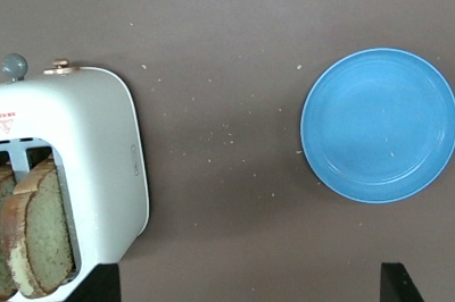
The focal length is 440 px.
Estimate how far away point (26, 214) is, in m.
0.36
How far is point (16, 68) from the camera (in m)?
0.42
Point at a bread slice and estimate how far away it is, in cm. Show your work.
Position in the image: (38, 245)
Edges: (24, 179), (46, 294)
Span in the image = √((46 − 24)² + (294 − 179)²) = 117 px
True span ≈ 10.3 cm
Depth = focal length × true span ÷ span in the image = 440 × 10.3 ÷ 117 = 38.7 cm
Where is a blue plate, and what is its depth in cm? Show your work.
Position in the image: (381, 111)
Edges: (379, 49), (379, 202)
Span in the image = 202 − 49 = 153 px
True span ≈ 19.8 cm
Depth = focal length × true span ÷ span in the image = 440 × 19.8 ÷ 153 = 56.9 cm
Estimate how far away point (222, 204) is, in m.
0.59
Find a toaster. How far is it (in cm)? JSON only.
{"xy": [69, 112], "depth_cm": 40.9}
